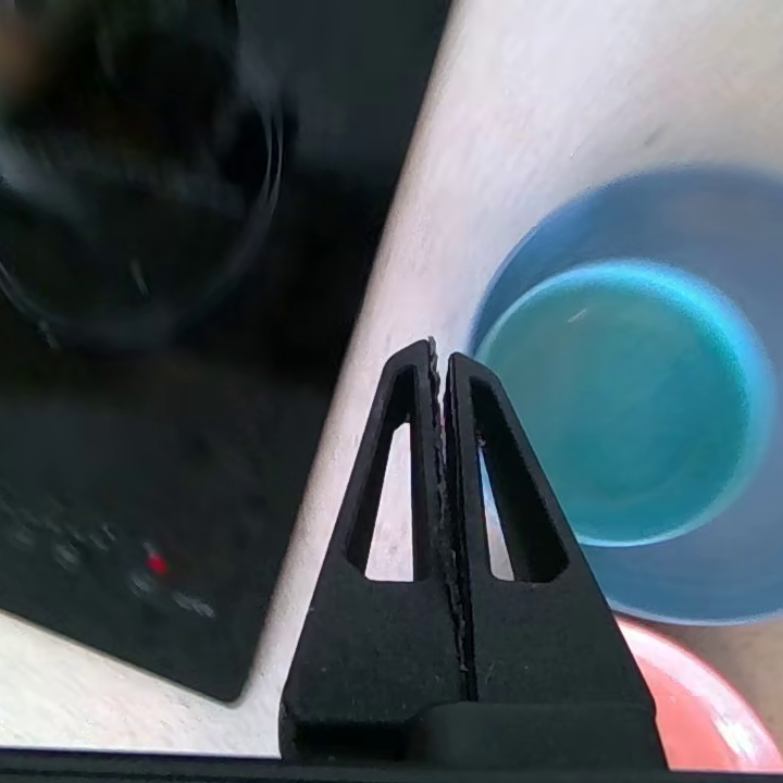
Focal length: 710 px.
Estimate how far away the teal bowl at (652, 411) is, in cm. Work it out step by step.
Physical size ≈ 12.0 cm
Edge pixels: (572, 267), (712, 519)
Apparent size = sqrt((712 - 572)^2 + (519 - 267)^2) = 288 px
Depth = focal length * physical size / apparent size = 710 * 12.0 / 288 = 29.6 cm
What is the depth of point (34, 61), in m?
0.387
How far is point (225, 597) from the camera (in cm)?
36.4
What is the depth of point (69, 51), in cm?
39.8
